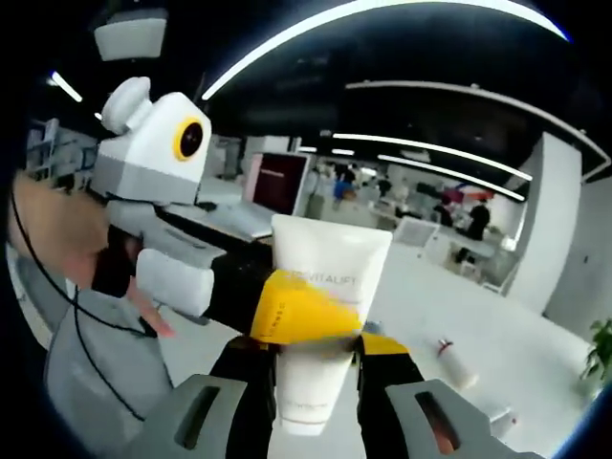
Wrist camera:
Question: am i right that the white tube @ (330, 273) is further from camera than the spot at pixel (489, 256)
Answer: Nope

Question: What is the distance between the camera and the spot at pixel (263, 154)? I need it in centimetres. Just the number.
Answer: 75.8

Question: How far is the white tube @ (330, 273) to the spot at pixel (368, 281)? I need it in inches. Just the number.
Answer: 0.8

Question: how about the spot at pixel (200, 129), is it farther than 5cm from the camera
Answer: Yep

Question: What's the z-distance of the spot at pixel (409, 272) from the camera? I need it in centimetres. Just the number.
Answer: 84.2

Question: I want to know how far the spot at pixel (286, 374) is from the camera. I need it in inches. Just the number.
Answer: 4.0

